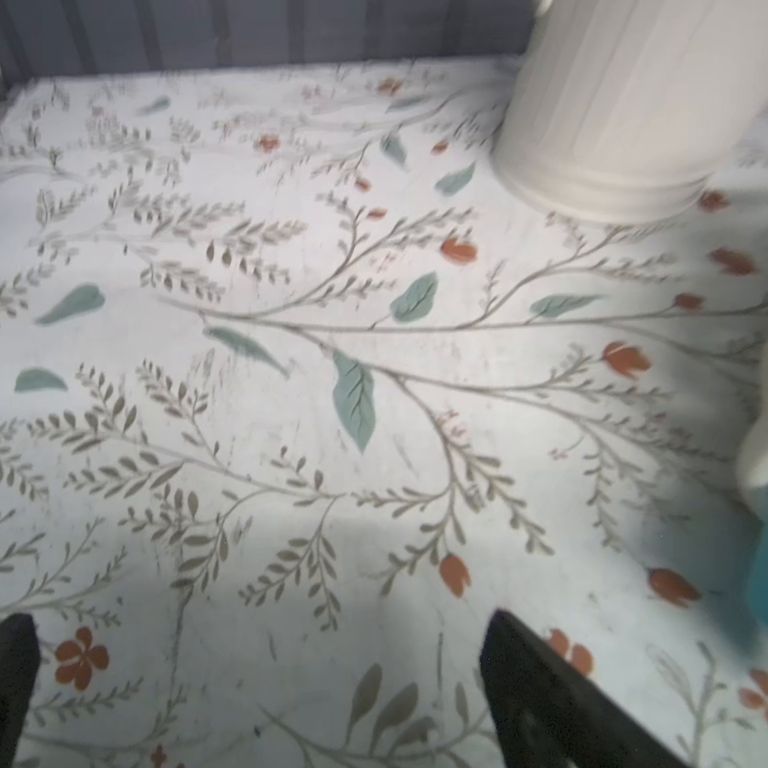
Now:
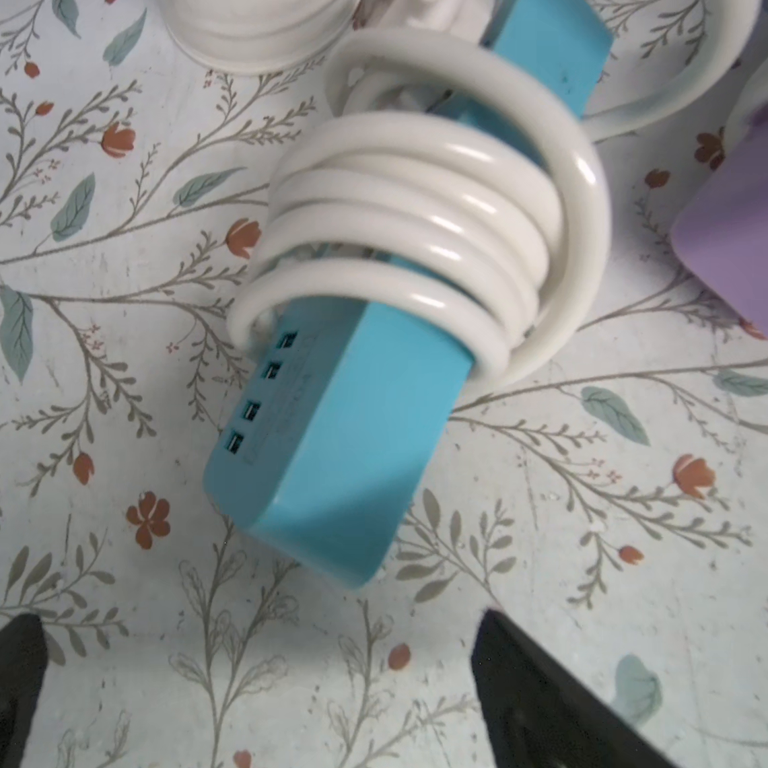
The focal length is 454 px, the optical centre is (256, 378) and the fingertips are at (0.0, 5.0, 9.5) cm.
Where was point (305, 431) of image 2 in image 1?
out of view
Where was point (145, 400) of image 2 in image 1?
[531, 508]
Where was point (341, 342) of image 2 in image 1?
out of view
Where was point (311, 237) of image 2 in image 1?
out of view
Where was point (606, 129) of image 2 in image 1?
out of view
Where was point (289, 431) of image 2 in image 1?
out of view
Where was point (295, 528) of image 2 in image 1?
out of view
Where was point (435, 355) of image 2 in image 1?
out of view
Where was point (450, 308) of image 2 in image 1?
out of view
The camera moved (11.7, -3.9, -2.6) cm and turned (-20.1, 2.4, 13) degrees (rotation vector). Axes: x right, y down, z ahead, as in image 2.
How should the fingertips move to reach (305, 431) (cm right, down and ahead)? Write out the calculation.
Match in image 1: out of view, so can't triangulate
Estimated depth ≈ 9.1 cm
Right of the camera = (x - centre x) × depth / focal length = (305 - 256) × 9.1 / 454 = 1.0 cm
Down from the camera = (y - centre y) × depth / focal length = (431 - 378) × 9.1 / 454 = 1.1 cm
From the fingertips = (right, down, depth) - fingertips = (1.0, 1.1, 9.1) - (0.0, 5.0, 9.5) = (1.0, -3.9, -0.4) cm
Between the fingers? no
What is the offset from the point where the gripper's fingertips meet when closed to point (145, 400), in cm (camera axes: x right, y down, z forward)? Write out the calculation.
Match in image 1: (531, 508)
Lens distortion: small
Without the rotation = (531, 508) rotated by (20.1, -2.4, -13) degrees = (506, 285)
Disparity in x = 506 - 145 = 361 px
Pixels from centre = 506 - 256 = 250 px
Depth = (focal length × move right - pixels from centre × move ahead) / disparity = (454 × 11.7 - 250 × (-2.6)) / 361 = (5311.8 - (-650)) / 361 = 5961.8 / 361 = 16.5 cm
Right of the camera = (x - centre x) × depth / focal length = (145 - 256) × 16.5 / 454 = -4.0 cm
Down from the camera = (y - centre y) × depth / focal length = (400 - 378) × 16.5 / 454 = 0.8 cm
From the fingertips = (right, down, depth) - fingertips = (-4.0, 0.8, 16.5) - (0.0, 5.0, 9.5) = (-4.0, -4.2, 7.0) cm
Between the fingers? no
